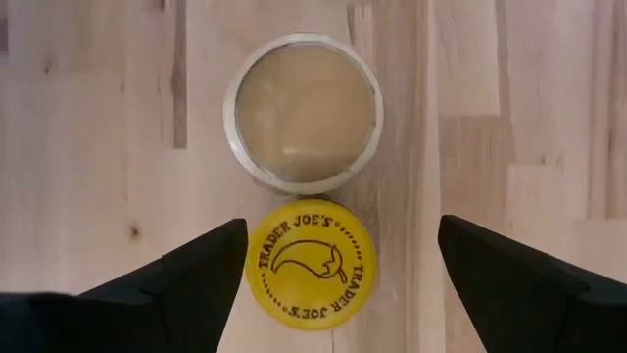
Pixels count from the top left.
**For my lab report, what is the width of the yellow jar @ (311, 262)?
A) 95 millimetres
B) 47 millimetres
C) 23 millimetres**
B)

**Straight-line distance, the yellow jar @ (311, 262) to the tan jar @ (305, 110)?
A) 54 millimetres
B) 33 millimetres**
A)

